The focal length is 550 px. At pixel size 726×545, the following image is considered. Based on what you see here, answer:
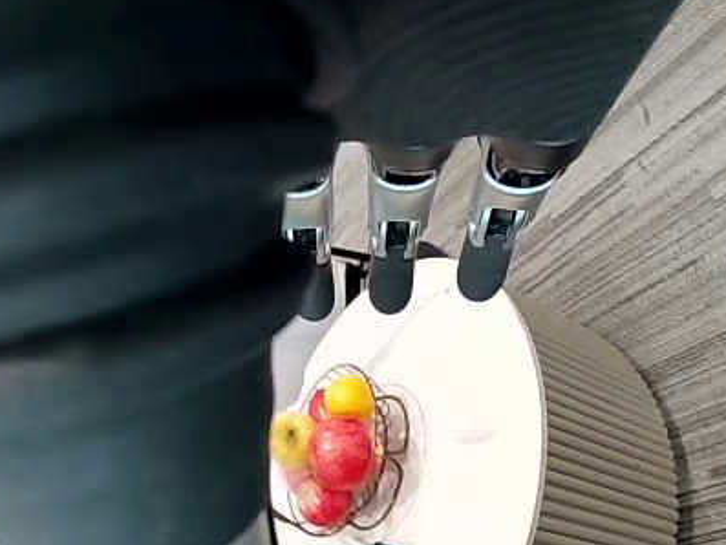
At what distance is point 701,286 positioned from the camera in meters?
0.71

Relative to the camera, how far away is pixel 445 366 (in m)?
0.63

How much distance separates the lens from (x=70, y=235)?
0.05 meters

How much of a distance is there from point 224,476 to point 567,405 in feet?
1.80

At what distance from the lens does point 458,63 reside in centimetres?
7.2

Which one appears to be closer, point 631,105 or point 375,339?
point 375,339

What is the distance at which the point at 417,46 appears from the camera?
0.225 feet

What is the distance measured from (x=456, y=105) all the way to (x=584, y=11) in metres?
0.02

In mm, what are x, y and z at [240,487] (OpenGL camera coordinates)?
(-15, -26, -64)

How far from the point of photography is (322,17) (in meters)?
0.06

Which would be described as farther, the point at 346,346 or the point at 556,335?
the point at 346,346

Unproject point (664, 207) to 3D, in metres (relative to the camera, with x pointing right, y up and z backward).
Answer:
(0.420, 0.086, -0.802)

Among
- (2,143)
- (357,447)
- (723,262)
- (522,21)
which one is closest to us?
(2,143)

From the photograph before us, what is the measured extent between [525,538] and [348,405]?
0.26 m

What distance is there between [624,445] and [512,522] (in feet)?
0.61

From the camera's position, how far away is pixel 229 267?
0.06 meters

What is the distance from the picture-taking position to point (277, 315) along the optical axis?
0.207 ft

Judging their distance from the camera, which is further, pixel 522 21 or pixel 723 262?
pixel 723 262

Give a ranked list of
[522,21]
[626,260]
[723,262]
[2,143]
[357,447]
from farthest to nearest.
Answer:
[626,260]
[723,262]
[357,447]
[522,21]
[2,143]

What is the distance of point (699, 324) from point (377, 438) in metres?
0.42

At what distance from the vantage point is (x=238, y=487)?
64 mm

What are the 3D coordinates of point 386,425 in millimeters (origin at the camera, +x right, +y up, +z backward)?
(31, -193, -677)

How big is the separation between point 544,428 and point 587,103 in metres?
0.46
